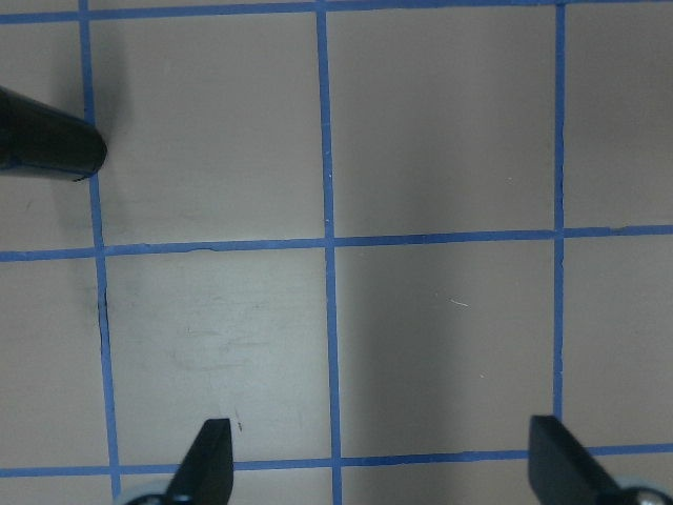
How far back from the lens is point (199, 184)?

0.505 meters

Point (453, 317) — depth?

0.517 meters

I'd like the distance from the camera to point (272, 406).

0.523 meters

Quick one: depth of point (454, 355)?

0.520 meters

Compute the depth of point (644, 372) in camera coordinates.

0.523 meters

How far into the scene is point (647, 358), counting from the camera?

0.521 meters

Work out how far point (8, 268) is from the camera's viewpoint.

0.510 meters

